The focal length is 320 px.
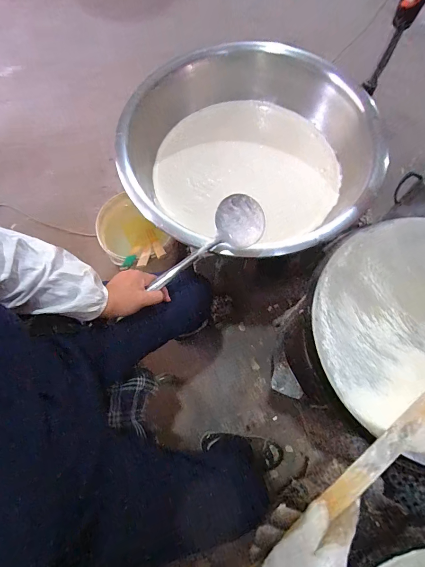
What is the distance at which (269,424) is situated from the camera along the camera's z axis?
106.3cm

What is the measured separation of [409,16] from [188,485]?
126.2 cm

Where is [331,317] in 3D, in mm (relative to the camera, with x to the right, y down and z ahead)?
(189, 54, 503)

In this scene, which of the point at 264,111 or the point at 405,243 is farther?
the point at 264,111

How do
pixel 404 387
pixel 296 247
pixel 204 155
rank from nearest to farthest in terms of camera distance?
pixel 404 387 < pixel 296 247 < pixel 204 155

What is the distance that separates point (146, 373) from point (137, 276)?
0.808 ft

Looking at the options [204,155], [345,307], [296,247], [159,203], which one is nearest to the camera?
[345,307]

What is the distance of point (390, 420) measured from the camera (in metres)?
0.436

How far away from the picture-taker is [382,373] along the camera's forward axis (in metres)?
0.465

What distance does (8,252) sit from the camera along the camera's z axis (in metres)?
0.394

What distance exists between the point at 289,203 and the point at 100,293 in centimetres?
60.5

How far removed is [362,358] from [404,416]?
0.295 feet

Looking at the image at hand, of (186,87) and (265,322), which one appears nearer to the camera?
(186,87)

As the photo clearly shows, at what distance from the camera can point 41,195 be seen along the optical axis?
4.896 ft

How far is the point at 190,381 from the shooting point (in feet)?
3.716

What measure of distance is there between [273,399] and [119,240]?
0.785 meters

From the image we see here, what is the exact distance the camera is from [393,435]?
0.422 m

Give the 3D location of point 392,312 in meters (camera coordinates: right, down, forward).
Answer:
(0.285, 0.045, 0.500)

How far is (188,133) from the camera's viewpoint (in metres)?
0.963

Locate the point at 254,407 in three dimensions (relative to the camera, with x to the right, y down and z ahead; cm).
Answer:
(14.7, 43.0, 109.3)

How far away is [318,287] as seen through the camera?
523 millimetres

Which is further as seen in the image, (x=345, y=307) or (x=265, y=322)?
(x=265, y=322)

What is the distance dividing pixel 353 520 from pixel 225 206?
493mm
